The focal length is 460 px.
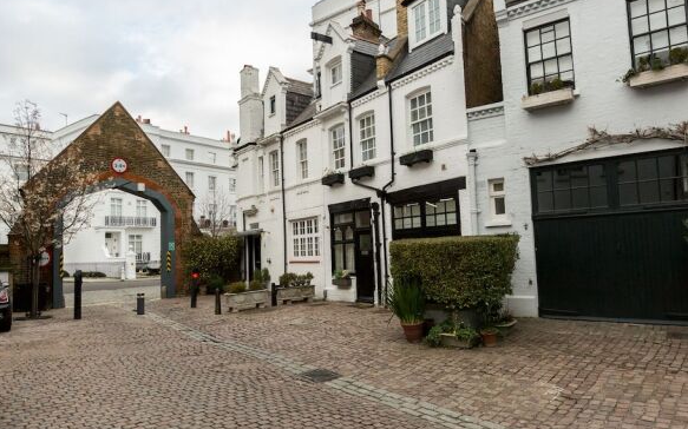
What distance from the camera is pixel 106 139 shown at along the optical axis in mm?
19849

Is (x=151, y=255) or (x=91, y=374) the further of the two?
(x=151, y=255)

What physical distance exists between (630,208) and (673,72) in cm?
266

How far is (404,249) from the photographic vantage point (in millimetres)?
9098

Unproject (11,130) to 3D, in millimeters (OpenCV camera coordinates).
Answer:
(-31452, -7960, 44169)

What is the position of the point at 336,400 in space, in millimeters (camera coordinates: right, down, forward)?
(-91, 2423, 5963)

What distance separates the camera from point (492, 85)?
1290 centimetres

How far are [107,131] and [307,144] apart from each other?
29.1ft

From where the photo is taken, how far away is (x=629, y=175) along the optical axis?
30.9ft

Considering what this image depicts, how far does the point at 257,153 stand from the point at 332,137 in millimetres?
5485

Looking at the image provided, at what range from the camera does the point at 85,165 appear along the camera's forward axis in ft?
62.4

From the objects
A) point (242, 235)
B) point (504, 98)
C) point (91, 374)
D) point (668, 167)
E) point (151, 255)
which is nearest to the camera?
point (91, 374)

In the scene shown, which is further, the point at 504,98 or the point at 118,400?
the point at 504,98

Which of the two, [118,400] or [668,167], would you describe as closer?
[118,400]

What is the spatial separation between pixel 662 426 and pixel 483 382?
2146 mm

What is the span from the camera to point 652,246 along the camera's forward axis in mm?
9067

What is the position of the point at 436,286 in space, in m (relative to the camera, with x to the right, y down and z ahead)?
(1.72, 1.36, 8.55)

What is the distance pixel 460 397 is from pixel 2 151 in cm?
4761

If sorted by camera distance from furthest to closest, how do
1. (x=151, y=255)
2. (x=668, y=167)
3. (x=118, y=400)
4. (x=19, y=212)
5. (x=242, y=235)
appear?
(x=151, y=255) → (x=242, y=235) → (x=19, y=212) → (x=668, y=167) → (x=118, y=400)

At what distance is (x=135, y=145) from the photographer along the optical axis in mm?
20615

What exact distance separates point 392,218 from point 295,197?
18.8 ft

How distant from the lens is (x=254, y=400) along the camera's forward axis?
5.98m

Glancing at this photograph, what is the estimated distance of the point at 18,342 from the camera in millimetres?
10682
